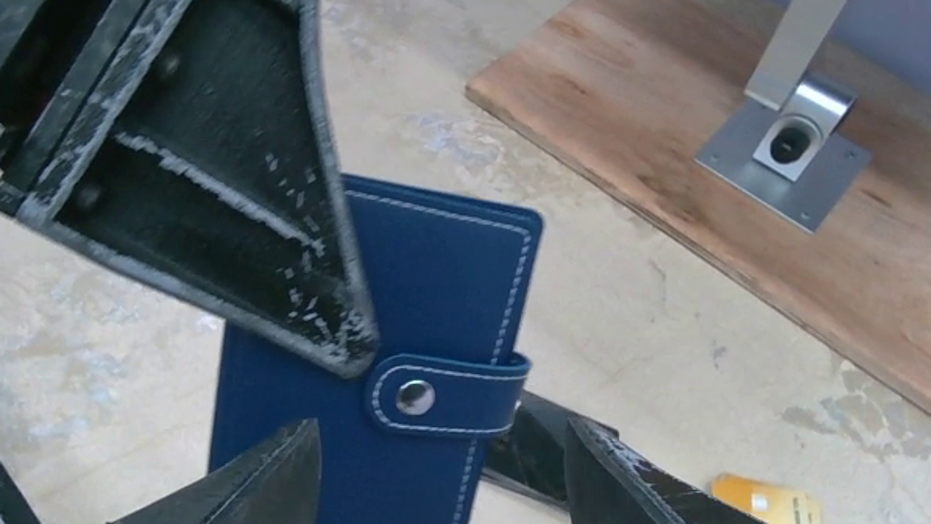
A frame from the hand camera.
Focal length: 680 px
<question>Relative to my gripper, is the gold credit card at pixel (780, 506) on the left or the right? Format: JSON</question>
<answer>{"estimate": "right"}</answer>
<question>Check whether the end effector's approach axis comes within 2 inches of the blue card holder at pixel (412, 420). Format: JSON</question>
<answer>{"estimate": true}</answer>
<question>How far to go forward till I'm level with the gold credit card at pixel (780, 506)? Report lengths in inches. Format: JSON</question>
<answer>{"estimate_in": 4.0}</answer>
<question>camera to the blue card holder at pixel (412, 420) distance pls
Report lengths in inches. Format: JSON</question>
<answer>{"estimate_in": 7.1}</answer>
